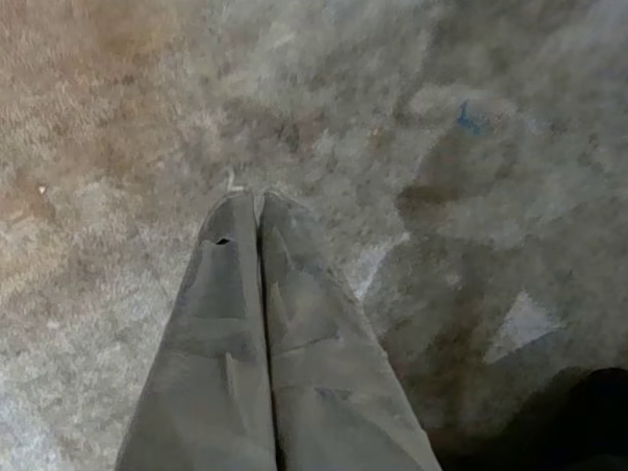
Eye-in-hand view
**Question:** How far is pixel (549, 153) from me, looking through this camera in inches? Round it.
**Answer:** 21 inches

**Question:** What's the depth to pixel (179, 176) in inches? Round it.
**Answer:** 19 inches

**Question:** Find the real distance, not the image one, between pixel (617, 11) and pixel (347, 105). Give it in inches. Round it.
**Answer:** 8 inches

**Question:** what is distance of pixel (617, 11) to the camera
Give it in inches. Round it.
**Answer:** 20 inches

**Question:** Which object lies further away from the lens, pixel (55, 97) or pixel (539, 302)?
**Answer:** pixel (539, 302)

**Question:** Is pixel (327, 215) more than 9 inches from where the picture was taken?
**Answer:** yes

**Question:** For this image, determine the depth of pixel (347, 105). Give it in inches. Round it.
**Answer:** 19 inches

